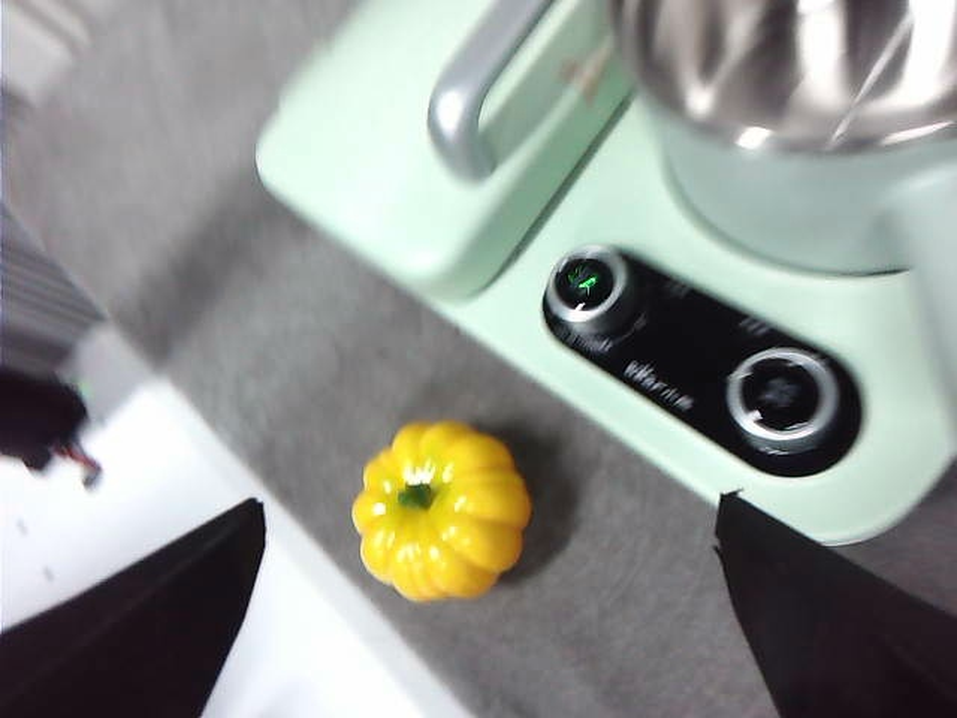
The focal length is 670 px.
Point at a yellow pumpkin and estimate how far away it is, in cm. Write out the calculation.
Location: (443, 507)
Edge pixels: (352, 515), (529, 506)
Size in pixels = √((529 − 352)² + (515 − 506)²) = 177 px
Actual size ≈ 8.3 cm
Depth = focal length × actual size / size in pixels = 670 × 8.3 / 177 = 31.4 cm
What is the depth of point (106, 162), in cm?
59.2
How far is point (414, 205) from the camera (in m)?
0.306
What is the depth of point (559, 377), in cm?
28.8
